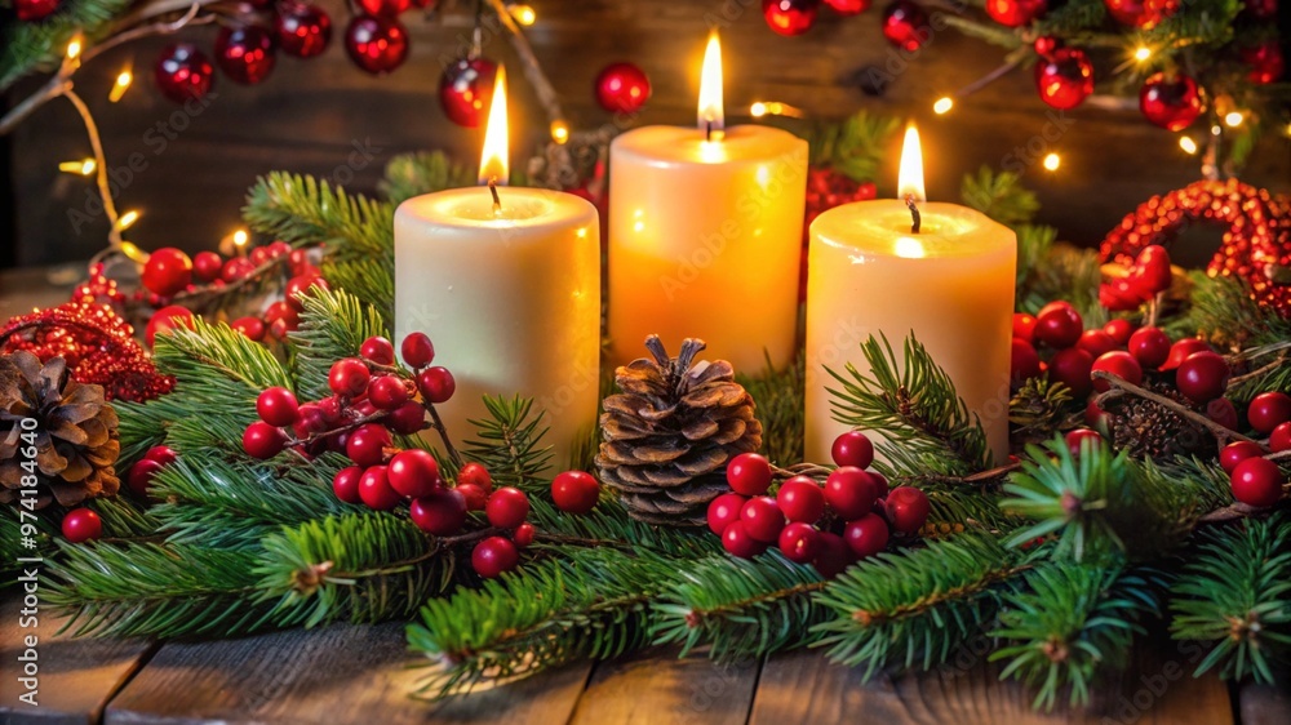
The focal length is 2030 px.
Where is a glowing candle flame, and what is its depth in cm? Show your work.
Position in the image: (496, 136)
Endpoints: (492, 179), (501, 66)
Apparent span = √((501 - 492)² + (179 - 66)²) = 113 px
Actual span ≈ 4.1 cm
Distance = focal length · actual span / apparent span = 2030 · 4.1 / 113 = 73.7 cm
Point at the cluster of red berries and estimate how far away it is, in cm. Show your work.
Position in the image: (816, 508)
Endpoints: (708, 514), (927, 506)
Apparent span = √((927 - 708)² + (514 - 506)²) = 219 px
Actual span ≈ 6.7 cm
Distance = focal length · actual span / apparent span = 2030 · 6.7 / 219 = 62.1 cm
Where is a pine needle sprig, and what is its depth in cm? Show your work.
Position in the image: (917, 601)
Endpoints: (816, 643), (1036, 555)
Apparent span = √((1036 - 816)² + (643 - 555)²) = 237 px
Actual span ≈ 7.0 cm
Distance = focal length · actual span / apparent span = 2030 · 7.0 / 237 = 60.0 cm
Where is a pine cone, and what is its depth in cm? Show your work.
Position in the image: (674, 434)
Endpoints: (647, 523), (701, 341)
Apparent span = √((701 - 647)² + (523 - 341)²) = 190 px
Actual span ≈ 6.1 cm
Distance = focal length · actual span / apparent span = 2030 · 6.1 / 190 = 65.2 cm
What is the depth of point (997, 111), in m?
0.921
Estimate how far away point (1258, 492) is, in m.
0.615
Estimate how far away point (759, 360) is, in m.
0.776
